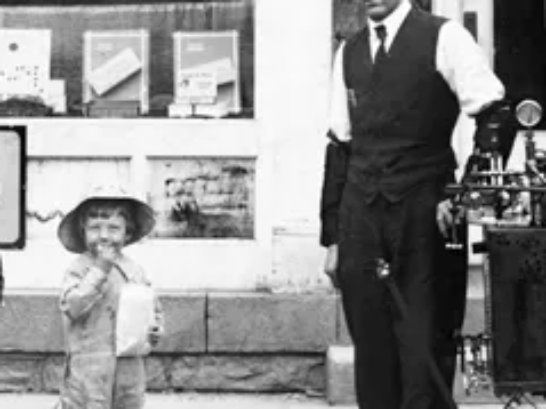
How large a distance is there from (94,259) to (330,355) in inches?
100

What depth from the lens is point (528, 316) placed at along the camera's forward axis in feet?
21.5

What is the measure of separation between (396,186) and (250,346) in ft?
9.99

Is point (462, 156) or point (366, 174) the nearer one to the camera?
point (366, 174)

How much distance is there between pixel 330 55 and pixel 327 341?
1.47 m

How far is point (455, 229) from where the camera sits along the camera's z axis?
6.88 meters

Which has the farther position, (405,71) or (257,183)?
(257,183)

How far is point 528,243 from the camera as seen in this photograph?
6.57m

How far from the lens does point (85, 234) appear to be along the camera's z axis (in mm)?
7395

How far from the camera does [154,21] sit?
1039cm

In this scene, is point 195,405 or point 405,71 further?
point 195,405

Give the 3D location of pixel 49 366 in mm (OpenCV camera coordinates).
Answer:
(-1130, 819, 9936)

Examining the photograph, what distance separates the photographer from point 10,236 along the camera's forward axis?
397 inches

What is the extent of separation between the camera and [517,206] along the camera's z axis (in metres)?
7.04

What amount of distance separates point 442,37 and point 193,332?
3.30 m

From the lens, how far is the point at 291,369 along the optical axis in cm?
985

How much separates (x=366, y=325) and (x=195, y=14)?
364 centimetres

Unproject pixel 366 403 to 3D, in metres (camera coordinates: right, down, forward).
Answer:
(0.34, 0.73, 7.13)

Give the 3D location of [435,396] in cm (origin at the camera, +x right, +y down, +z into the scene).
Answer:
(57, 68, 691)

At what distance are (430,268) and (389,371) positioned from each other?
1.40ft

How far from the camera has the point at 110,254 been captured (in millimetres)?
7376
